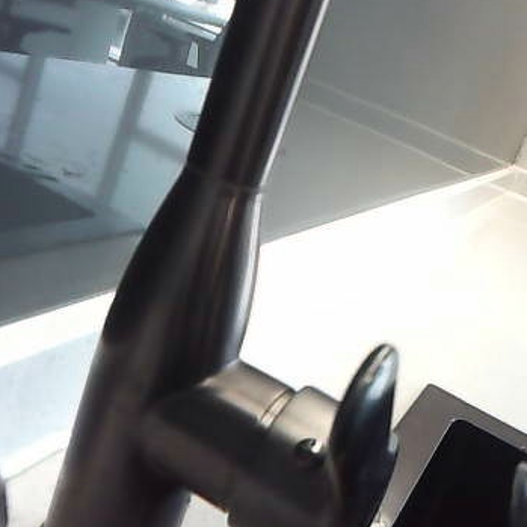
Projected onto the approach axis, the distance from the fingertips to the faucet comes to 7.4 cm.
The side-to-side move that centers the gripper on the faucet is 3.2 cm left.
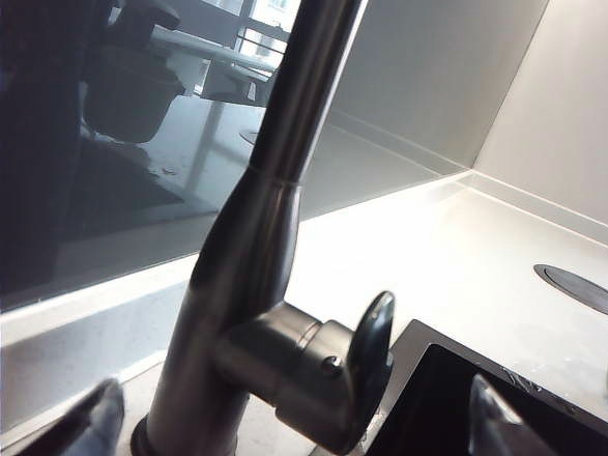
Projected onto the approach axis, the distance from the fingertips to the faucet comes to 7.4 cm.
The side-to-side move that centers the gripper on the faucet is 3.1 cm left.
